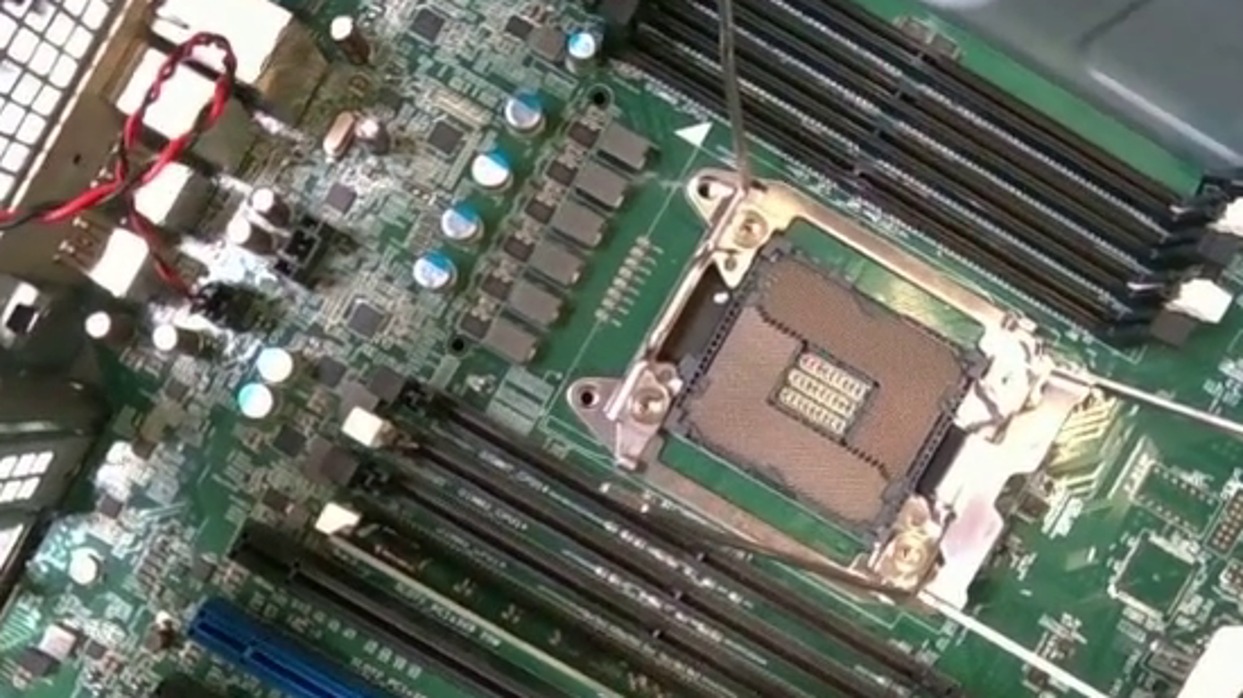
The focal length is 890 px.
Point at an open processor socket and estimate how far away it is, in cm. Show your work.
Location: (814, 385)
Edges: (669, 302), (1003, 496)
Size in the image = √((1003 - 669)² + (496 - 302)²) = 386 px
Physical size ≈ 8.7 cm
Depth = focal length × physical size / size in the image = 890 × 8.7 / 386 = 20.1 cm
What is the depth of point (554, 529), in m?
0.204
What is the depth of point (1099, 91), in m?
0.204
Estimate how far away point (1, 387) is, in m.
0.184
